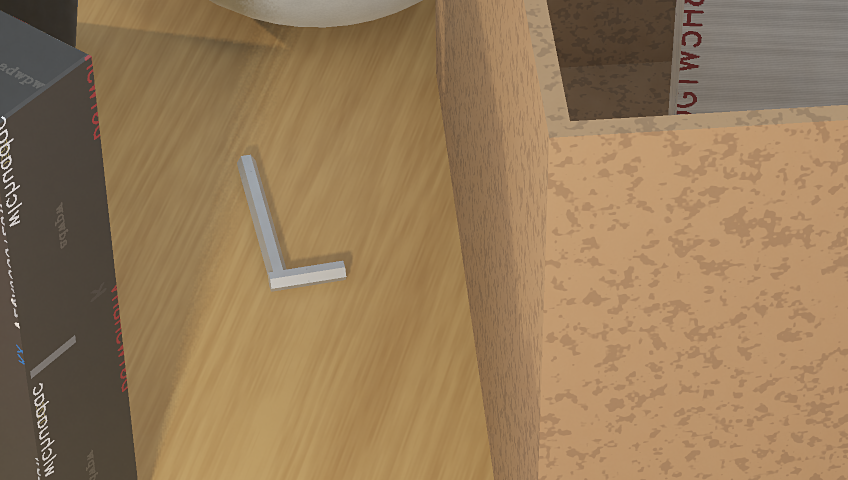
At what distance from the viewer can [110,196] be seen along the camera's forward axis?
0.964 m

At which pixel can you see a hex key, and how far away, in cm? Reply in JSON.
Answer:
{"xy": [271, 241], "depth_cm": 93.7}

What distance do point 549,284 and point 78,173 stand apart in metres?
0.147

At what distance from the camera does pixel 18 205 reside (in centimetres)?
73.3

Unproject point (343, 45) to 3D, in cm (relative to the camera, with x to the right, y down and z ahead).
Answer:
(-3.0, -7.2, 102.6)

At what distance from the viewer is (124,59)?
1.020 metres

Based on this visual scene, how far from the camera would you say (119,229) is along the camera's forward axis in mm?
951

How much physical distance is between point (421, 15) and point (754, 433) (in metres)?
0.358

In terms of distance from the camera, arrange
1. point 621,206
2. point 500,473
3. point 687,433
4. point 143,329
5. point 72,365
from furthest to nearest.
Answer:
point 143,329, point 500,473, point 72,365, point 687,433, point 621,206

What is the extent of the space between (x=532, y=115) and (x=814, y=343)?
93mm

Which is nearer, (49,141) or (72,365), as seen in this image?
(49,141)

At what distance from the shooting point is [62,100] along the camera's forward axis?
28.73 inches

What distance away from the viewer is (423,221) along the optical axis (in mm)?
953

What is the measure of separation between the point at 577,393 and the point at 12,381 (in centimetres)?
17.0

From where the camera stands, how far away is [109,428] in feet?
2.678

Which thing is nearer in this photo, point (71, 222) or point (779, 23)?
point (71, 222)

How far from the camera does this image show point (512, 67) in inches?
28.45

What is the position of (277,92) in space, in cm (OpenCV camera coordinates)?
(-5.3, -5.3, 100.5)
